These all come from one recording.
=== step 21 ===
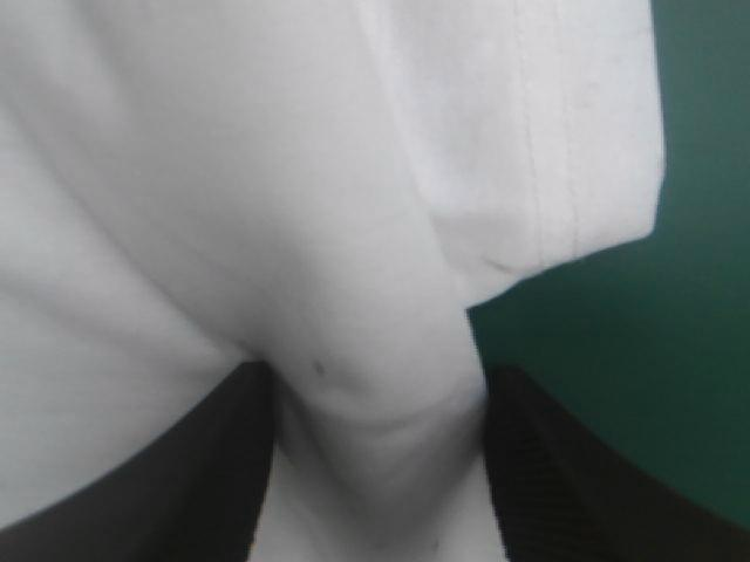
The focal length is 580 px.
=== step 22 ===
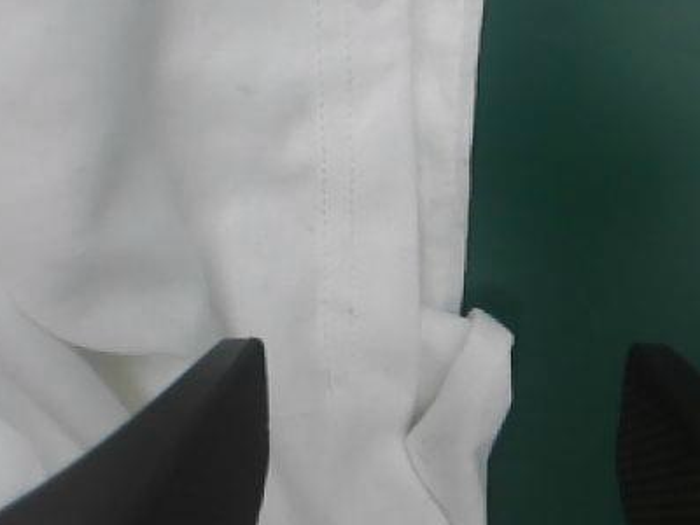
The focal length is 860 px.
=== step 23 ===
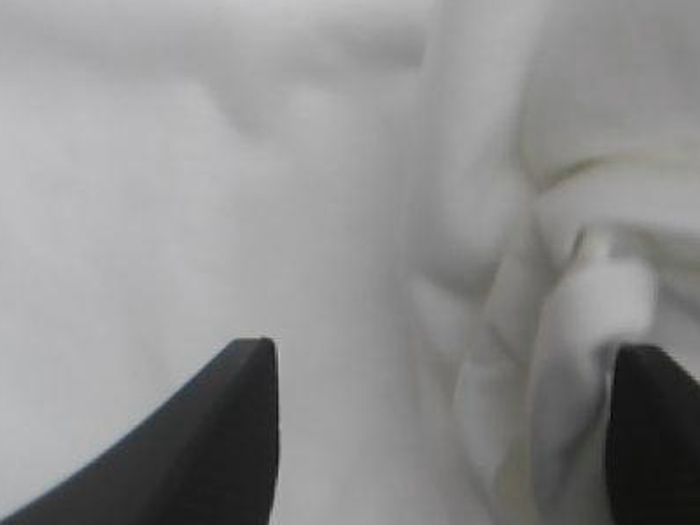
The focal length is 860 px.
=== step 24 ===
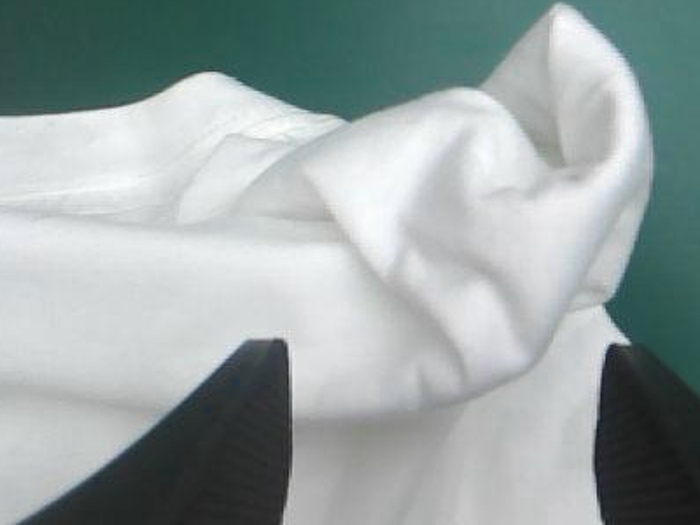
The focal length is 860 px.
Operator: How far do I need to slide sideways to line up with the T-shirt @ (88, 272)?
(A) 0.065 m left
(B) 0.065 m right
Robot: (A) 0.065 m left
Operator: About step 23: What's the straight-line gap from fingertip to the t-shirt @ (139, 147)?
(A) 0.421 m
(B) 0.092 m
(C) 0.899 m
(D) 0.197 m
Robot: (B) 0.092 m
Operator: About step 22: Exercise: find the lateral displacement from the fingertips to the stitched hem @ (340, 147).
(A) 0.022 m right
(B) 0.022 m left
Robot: (B) 0.022 m left
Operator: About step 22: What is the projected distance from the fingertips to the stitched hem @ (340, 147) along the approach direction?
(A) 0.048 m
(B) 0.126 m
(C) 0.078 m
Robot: (C) 0.078 m
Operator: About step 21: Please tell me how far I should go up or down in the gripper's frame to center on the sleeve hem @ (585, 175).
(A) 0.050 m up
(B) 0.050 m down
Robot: (A) 0.050 m up
